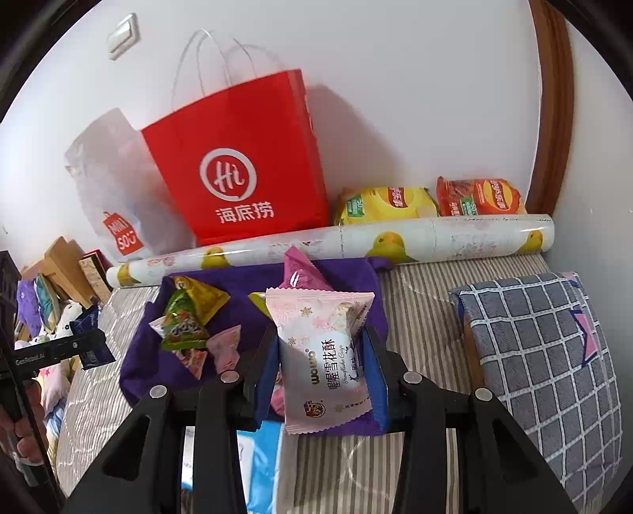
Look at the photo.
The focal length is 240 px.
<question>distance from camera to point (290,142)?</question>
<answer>Depth: 26.4cm.</answer>
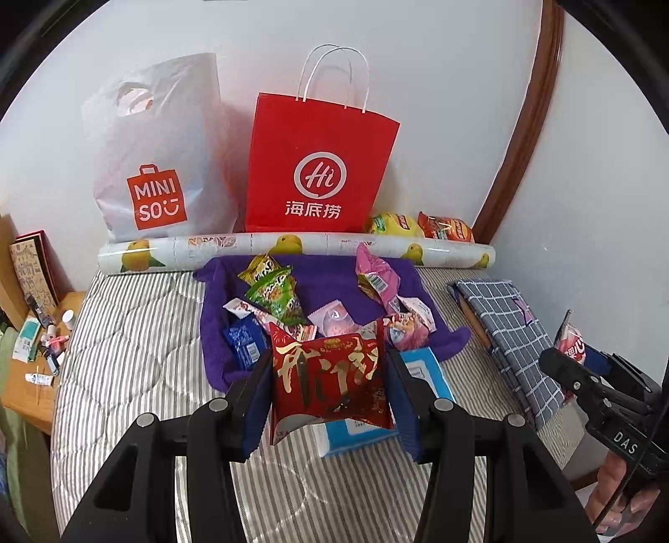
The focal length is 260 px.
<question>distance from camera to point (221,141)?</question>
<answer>Depth: 31.9cm.</answer>
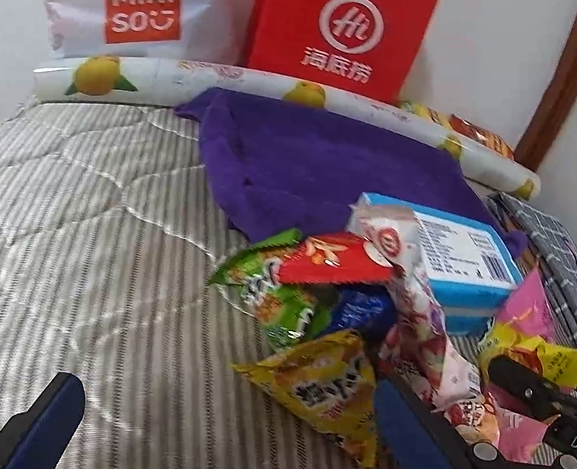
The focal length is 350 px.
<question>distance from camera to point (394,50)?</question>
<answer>Depth: 43.5cm.</answer>
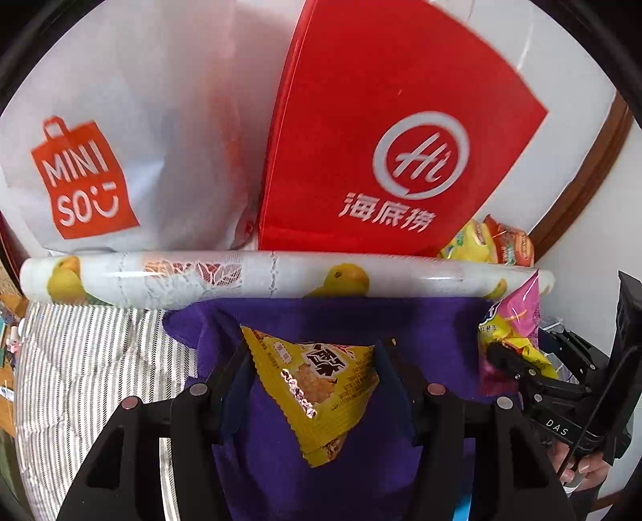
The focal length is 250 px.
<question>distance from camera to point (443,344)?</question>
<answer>Depth: 24.9cm.</answer>
